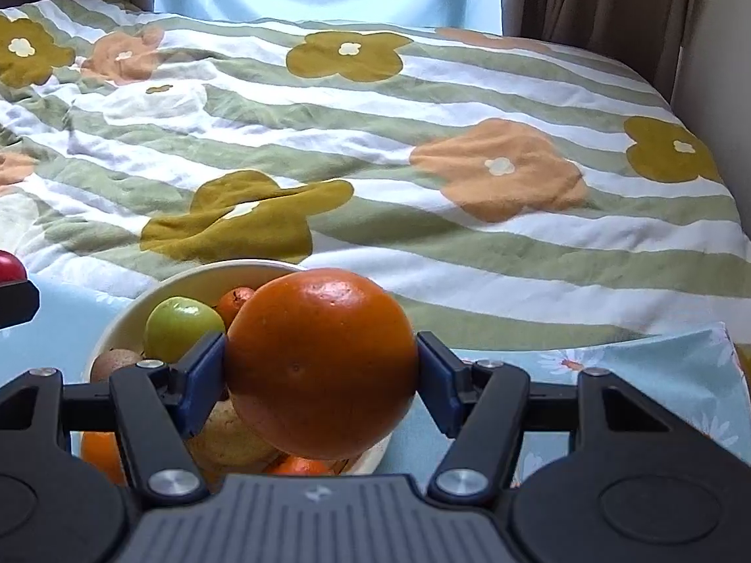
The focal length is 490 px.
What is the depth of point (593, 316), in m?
0.513
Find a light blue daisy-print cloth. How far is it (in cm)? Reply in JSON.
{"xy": [691, 373], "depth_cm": 27.8}
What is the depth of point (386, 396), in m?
0.116
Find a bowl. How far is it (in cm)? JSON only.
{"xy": [205, 284], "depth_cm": 34.2}
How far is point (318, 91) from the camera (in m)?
0.928
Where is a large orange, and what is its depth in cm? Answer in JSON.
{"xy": [322, 361], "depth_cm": 11.4}
